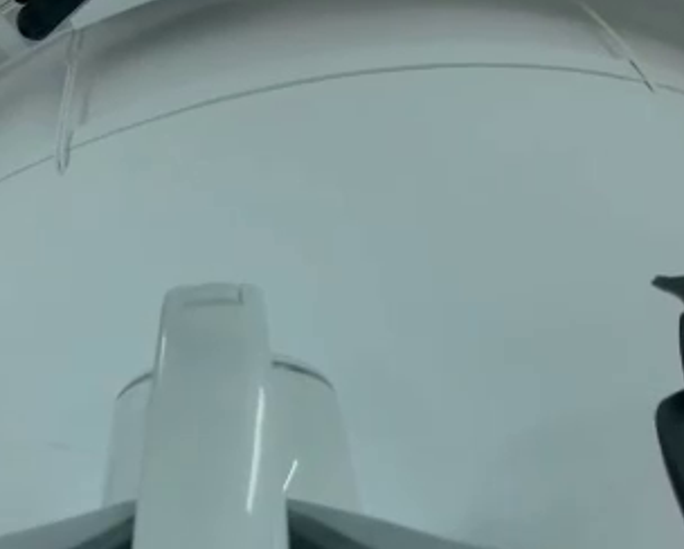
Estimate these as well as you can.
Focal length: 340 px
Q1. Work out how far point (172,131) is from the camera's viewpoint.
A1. 945 mm

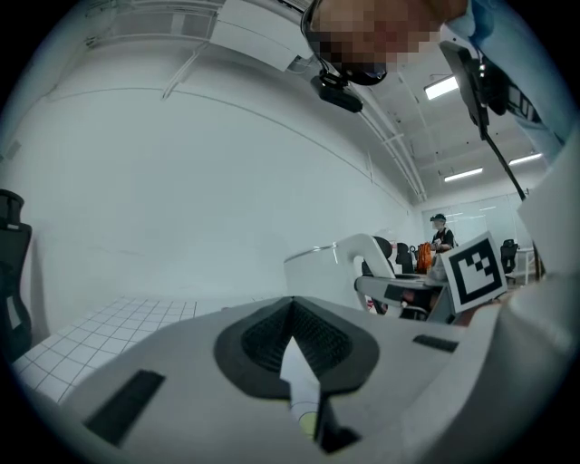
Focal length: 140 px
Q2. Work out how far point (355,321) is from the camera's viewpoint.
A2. 65 mm

